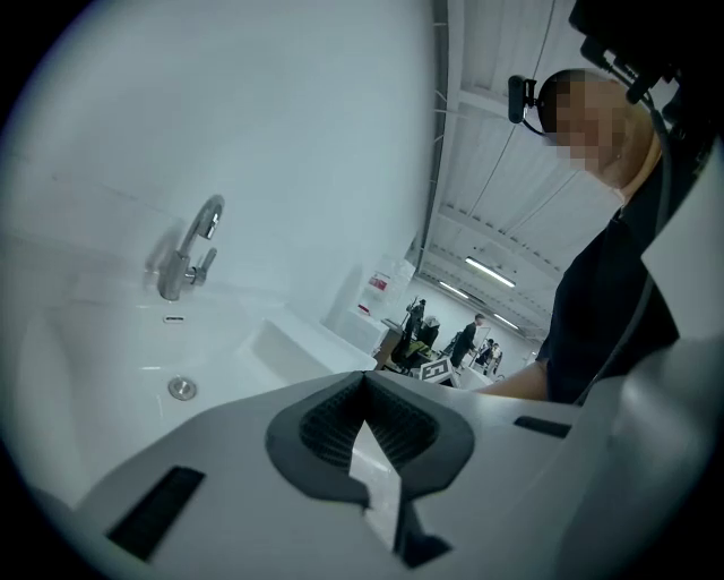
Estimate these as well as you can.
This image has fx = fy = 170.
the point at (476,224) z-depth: 2.53 m
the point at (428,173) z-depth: 1.91 m
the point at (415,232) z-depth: 3.02 m
